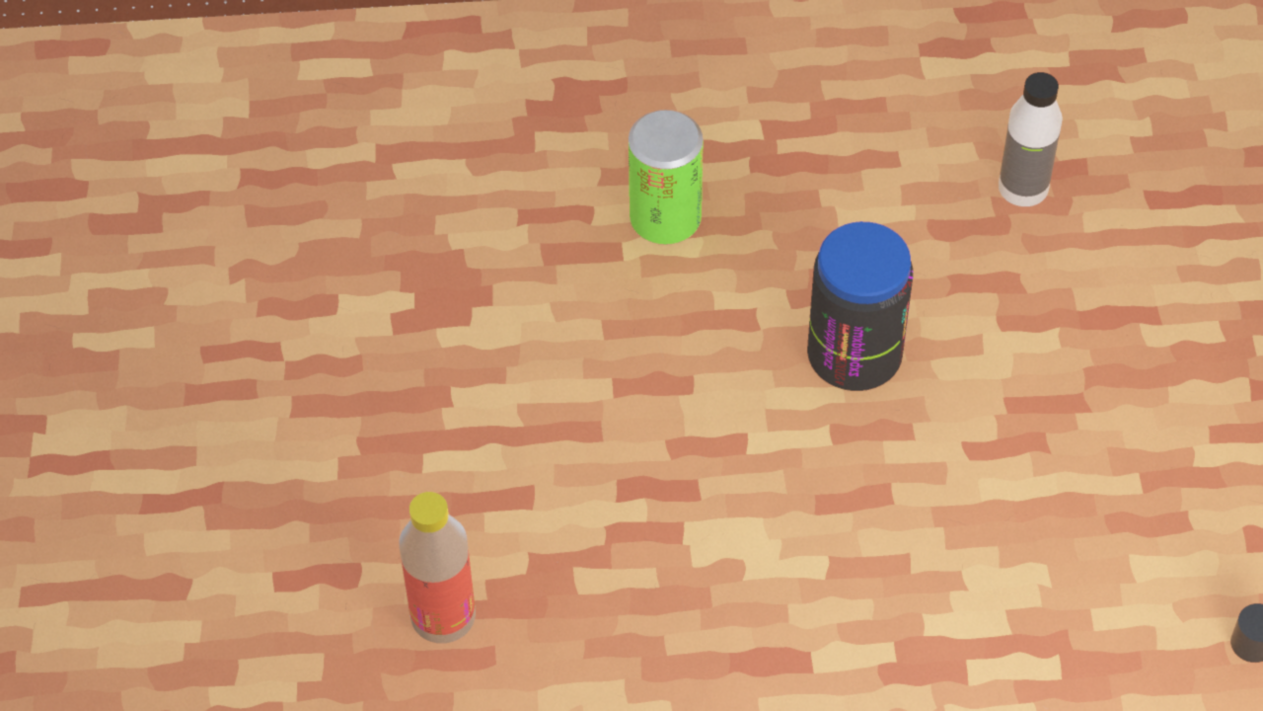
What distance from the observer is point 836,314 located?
2347mm

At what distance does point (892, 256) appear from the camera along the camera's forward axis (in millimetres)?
2338

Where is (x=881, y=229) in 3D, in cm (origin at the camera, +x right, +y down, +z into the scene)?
(21.3, -10.7, 235.3)

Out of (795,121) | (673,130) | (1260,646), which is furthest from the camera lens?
(795,121)

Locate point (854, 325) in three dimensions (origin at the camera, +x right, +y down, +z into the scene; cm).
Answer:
(19.0, -2.6, 234.9)

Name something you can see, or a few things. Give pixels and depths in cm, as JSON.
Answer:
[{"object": "bottle", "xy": [436, 571], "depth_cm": 220.3}]

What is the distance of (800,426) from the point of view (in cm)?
242.0

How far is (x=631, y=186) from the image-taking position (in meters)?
2.488

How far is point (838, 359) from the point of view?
2.399 meters

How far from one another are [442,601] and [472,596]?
44mm

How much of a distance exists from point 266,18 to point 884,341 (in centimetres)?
72.2

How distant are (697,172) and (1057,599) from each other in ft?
1.621

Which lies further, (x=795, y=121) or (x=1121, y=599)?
(x=795, y=121)

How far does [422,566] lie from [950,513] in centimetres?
47.2

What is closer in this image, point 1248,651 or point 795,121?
point 1248,651

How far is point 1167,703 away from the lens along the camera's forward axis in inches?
89.30

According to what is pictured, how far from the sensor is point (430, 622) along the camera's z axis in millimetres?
2276

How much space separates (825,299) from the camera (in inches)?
92.28
